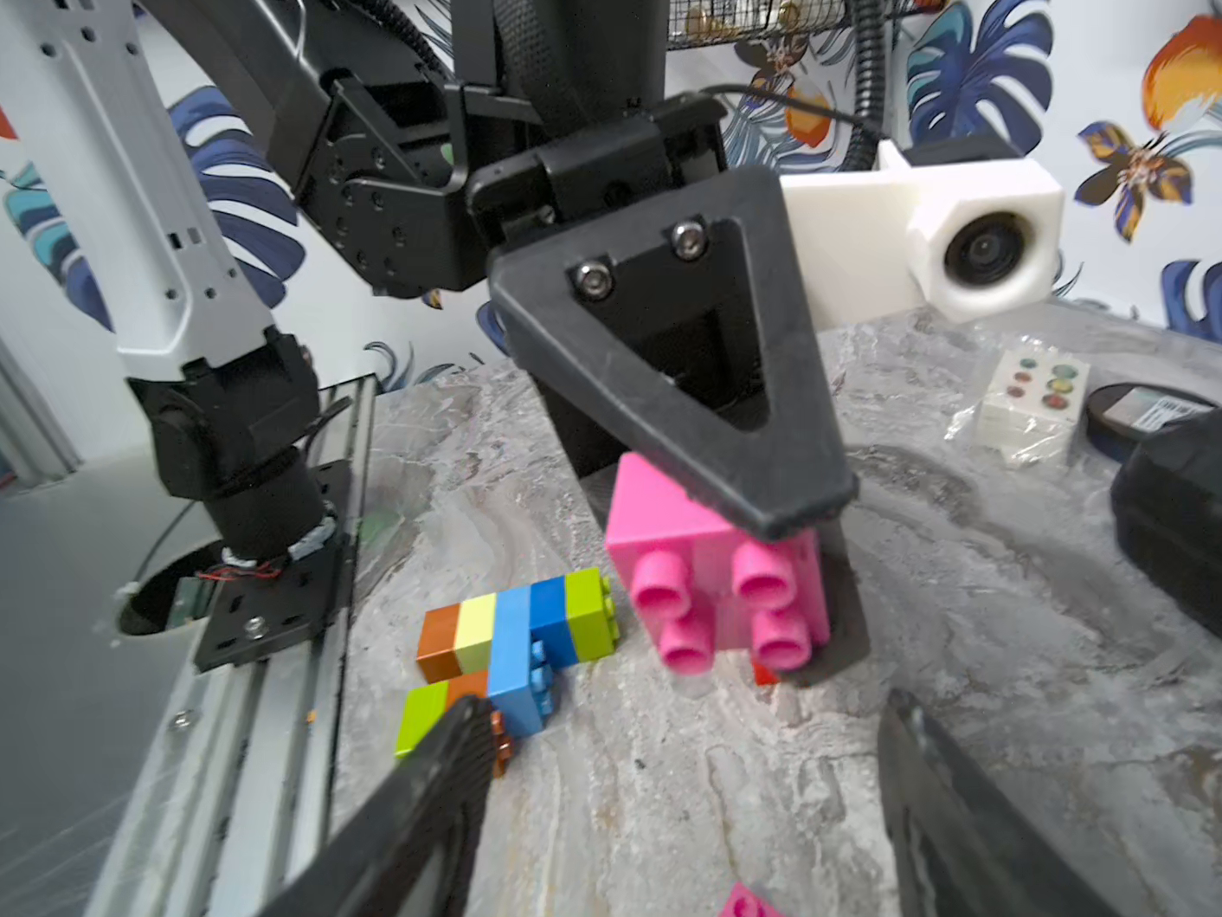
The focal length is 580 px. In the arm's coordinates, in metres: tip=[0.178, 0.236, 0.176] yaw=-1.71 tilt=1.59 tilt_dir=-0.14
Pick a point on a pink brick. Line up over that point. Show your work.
Pink brick: at (720, 589)
Where the gripper would land: (689, 727)
Offset right in the image ~ 0.006 m
Offset up in the image ~ 0.005 m
Image right, in the arm's axes = (cos(yaw), sin(yaw)) = (cos(-1.71), sin(-1.71)) = (-0.139, -0.990)
Image up, in the arm's axes = (-sin(yaw), cos(yaw)) = (0.990, -0.139)
Move = offset right * image right + offset up * image up = 0.006 * (-0.139, -0.990) + 0.005 * (0.990, -0.139) = (0.004, -0.007) m
Goal = tip + move = (0.178, 0.236) + (0.004, -0.007) = (0.182, 0.229) m
Distance to move = sqrt(0.004**2 + (-0.007)**2) = 0.008 m
Already lined up (within 0.02 m)? 0.008 < 0.02, so yes
